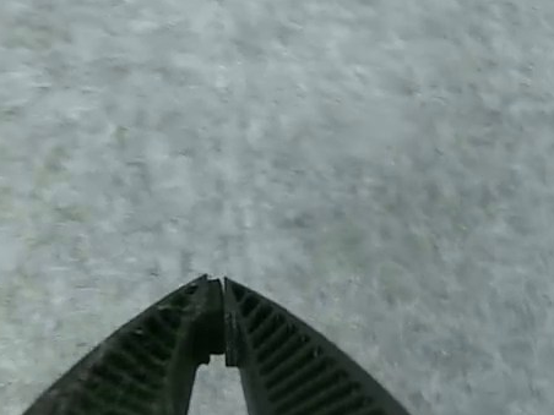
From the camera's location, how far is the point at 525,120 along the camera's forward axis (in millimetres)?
234

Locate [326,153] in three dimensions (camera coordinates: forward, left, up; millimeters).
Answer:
(221, -20, 21)

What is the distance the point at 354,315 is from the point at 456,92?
101mm

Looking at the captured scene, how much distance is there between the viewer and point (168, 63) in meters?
0.219

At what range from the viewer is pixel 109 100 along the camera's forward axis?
0.213 m

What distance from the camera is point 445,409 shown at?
21.0 cm

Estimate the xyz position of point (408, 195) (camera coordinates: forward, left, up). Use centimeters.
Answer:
(22.2, -5.2, 0.5)

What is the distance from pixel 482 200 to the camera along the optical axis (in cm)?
22.6

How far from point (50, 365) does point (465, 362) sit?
0.153 metres

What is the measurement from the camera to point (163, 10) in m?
0.223

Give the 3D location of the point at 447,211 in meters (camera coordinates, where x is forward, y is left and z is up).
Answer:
(0.223, -0.068, -0.001)

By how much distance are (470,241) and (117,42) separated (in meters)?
0.160

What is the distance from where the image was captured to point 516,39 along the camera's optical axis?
24.1 cm

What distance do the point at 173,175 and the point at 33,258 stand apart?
0.059m

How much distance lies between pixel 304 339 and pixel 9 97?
15.9 cm

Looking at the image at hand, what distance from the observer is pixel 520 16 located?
9.56 inches

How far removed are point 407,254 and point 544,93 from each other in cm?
9.2

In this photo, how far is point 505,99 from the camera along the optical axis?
0.235m
